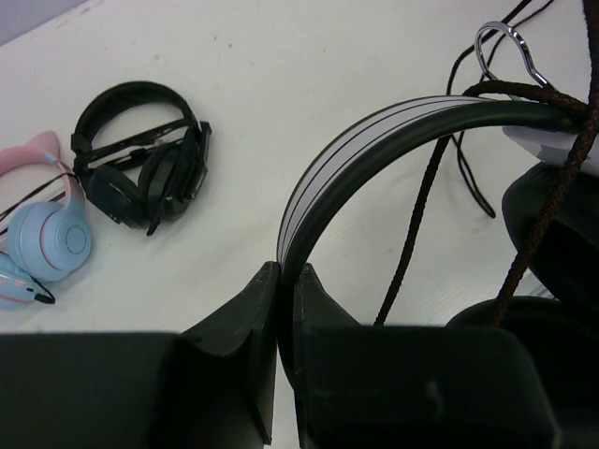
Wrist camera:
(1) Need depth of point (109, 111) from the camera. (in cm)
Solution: 48.4 cm
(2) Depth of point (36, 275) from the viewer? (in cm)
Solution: 38.8 cm
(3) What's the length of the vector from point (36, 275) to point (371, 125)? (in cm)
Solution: 41.2 cm
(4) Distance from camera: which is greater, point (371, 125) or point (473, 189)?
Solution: point (473, 189)
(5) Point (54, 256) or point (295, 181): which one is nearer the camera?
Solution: point (54, 256)
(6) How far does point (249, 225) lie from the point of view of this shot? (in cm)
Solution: 45.1 cm
